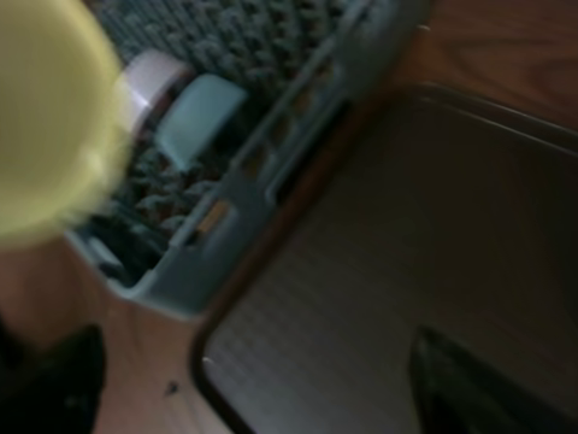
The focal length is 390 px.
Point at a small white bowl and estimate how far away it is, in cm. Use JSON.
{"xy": [154, 74], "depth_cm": 45.2}
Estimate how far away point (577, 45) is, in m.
0.386
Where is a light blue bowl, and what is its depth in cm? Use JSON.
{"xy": [199, 115], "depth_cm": 39.2}
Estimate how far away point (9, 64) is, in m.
0.275
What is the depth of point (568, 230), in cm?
32.8
